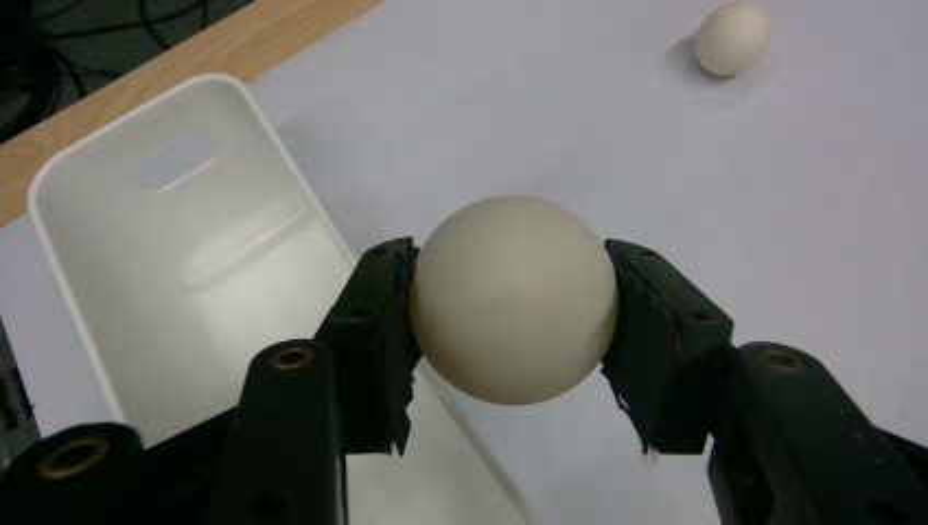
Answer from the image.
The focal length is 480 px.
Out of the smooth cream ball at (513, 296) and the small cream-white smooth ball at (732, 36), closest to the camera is the smooth cream ball.
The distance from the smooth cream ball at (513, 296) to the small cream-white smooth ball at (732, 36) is 269 millimeters.
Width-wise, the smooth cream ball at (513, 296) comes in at 39 millimeters.
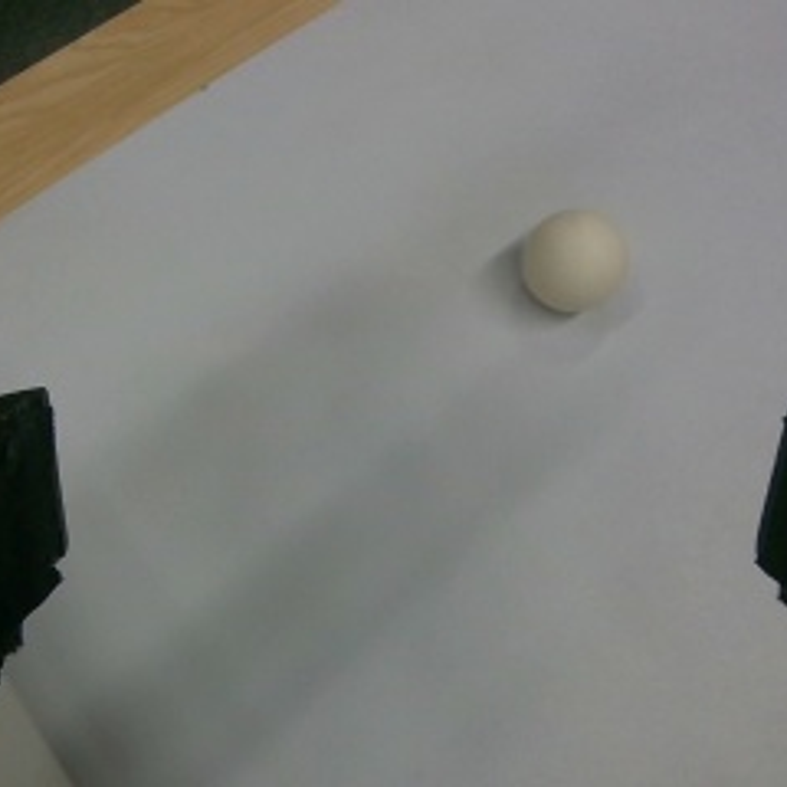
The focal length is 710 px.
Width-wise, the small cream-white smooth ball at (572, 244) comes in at 38 millimeters.
